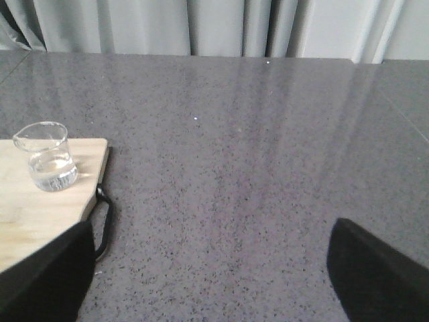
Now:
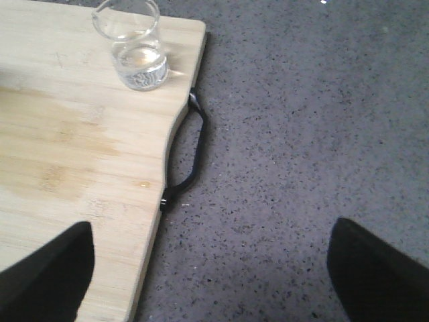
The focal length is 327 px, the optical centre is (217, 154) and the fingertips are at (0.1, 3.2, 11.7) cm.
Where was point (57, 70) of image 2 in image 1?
out of view
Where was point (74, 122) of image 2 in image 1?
out of view
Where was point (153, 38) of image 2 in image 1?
[63, 152]
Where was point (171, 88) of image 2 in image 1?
[81, 185]
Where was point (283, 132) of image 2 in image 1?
[175, 204]
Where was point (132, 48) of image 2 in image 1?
[46, 161]
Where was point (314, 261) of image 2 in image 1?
[209, 291]
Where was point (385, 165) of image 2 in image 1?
[251, 213]
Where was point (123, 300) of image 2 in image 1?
out of view
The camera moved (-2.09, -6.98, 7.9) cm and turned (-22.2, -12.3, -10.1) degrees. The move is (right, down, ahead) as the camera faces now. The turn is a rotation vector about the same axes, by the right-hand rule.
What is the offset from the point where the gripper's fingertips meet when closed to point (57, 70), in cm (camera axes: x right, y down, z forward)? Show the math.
Same point in image 1: out of view, so can't triangulate
Depth ≈ 29.5 cm
Right of the camera ≈ -14.3 cm
Down from the camera ≈ -7.5 cm
From the fingertips = (right, down, depth) - fingertips = (-14.3, -7.5, 29.5) - (0.1, 3.2, 11.7) = (-14.4, -10.7, 17.8) cm
Is that point where the fingertips would close? no
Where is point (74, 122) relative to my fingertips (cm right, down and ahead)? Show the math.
Same point in image 1: out of view, so can't triangulate
Depth ≈ 26.7 cm
Right of the camera = (x - centre x) * depth / focal length = (74 - 217) * 26.7 / 327 = -11.7 cm
Down from the camera = (y - centre y) * depth / focal length = (122 - 154) * 26.7 / 327 = -2.6 cm
From the fingertips = (right, down, depth) - fingertips = (-11.7, -2.6, 26.7) - (0.1, 3.2, 11.7) = (-11.8, -5.8, 15.0) cm
Is that point where the fingertips would close? no
